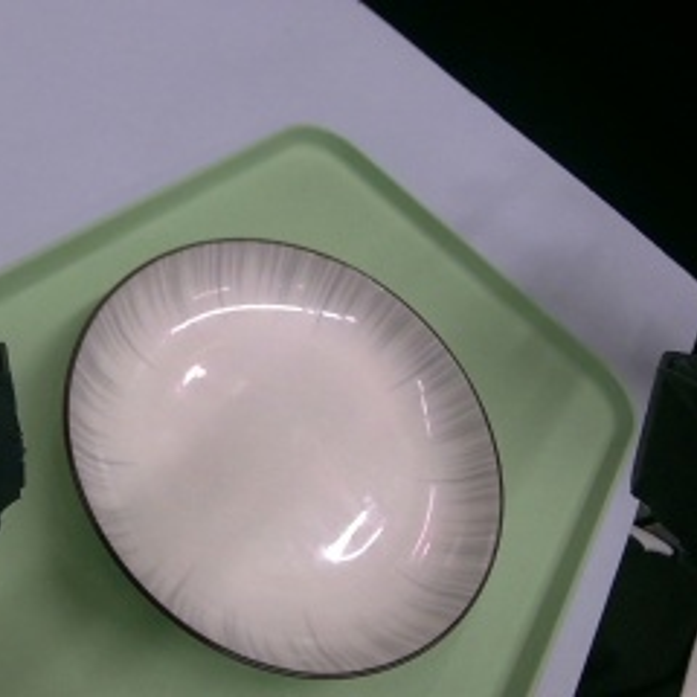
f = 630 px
What's the plate at column 283, row 439's width? Use meters. Format: JSON
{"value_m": 0.177}
how far away is the plate at column 283, row 439 from the camera in this shot
Use meters. Format: JSON
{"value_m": 0.271}
Please give distance of the plate at column 283, row 439 from the tray at column 59, row 631. Use meters. Format: JSON
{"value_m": 0.113}
